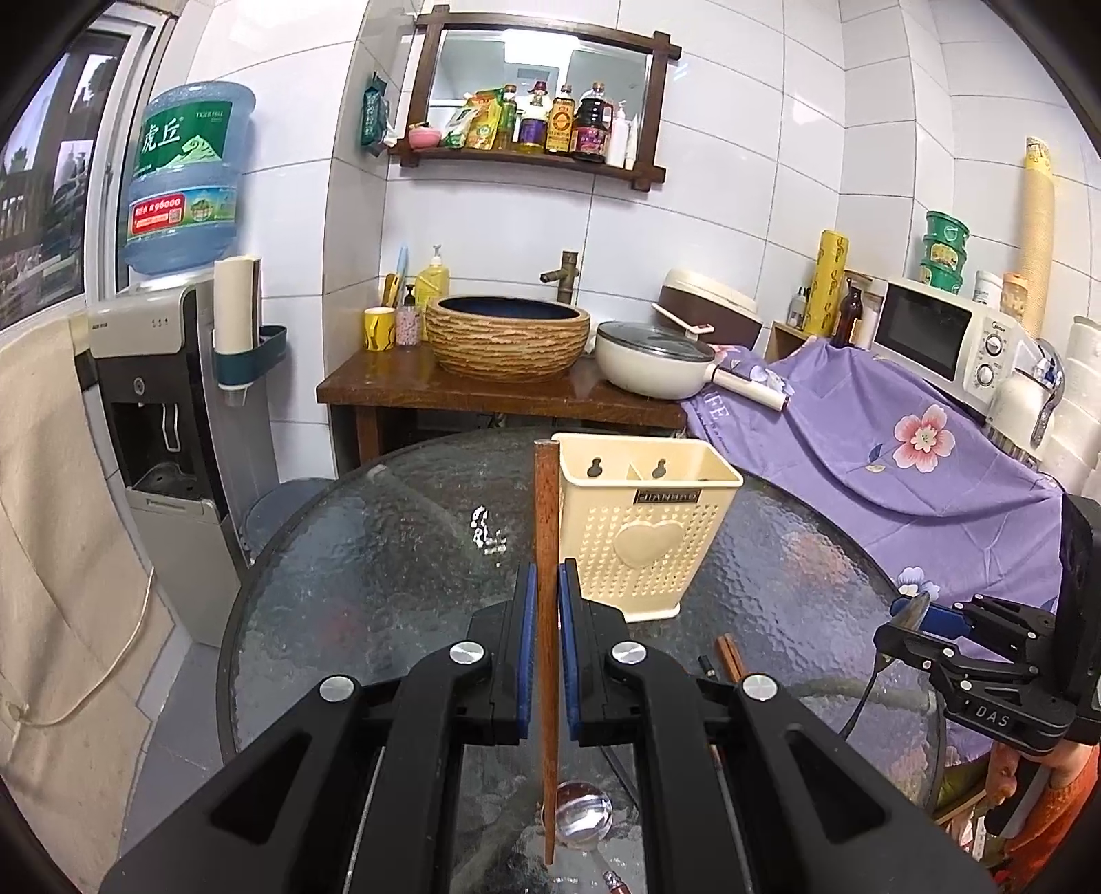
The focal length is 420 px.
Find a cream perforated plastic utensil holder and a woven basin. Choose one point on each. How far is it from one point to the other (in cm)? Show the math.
Cream perforated plastic utensil holder: pixel (644, 504), depth ~ 29.5 cm
Woven basin: pixel (479, 336), depth ~ 80.6 cm
Offset across the image ~ 34.7 cm
Depth offset = 80.6 - 29.5 = 51.1 cm
Distance = sqrt(offset across the image**2 + depth offset**2) = sqrt(34.7**2 + 51.1**2) = 61.8 cm
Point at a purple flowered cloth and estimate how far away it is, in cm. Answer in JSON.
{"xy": [869, 445], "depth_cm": 77.7}
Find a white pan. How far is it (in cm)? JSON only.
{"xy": [651, 361], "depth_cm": 83.8}
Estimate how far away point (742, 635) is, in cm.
36.1
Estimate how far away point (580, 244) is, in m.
1.110
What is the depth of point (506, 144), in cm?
88.5
